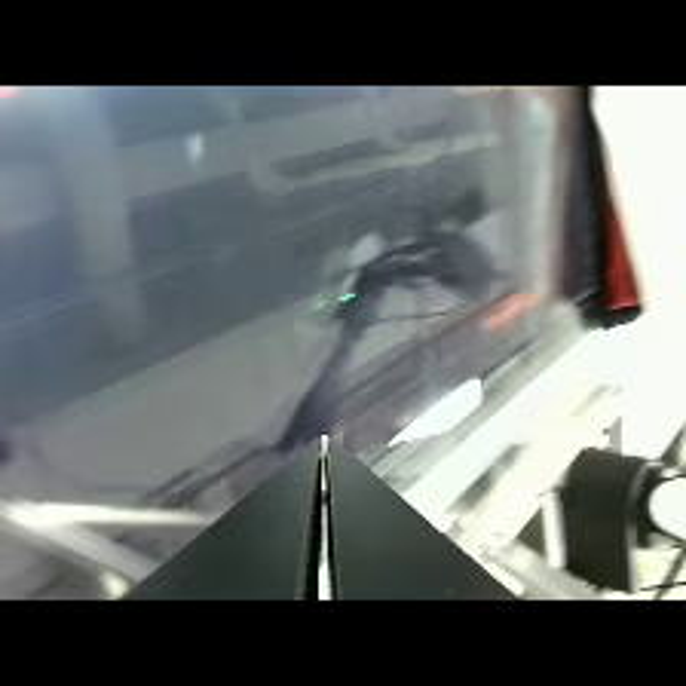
Input: Report the depth value at the surface at (470,130). Tell me briefly.
Output: Around 0.580m.
Input: The surface at (277,372) to the surface at (313,176), how far? Tell me briefly.
Output: Looks like 0.123m.
Input: In this picture, how far from the camera is the surface at (439,375)? Tell me briefly.
Output: The camera is 0.602m from the surface at (439,375).
Input: dist the surface at (537,310) to the surface at (240,130)? Tell me briefly.
Output: Around 0.417m.
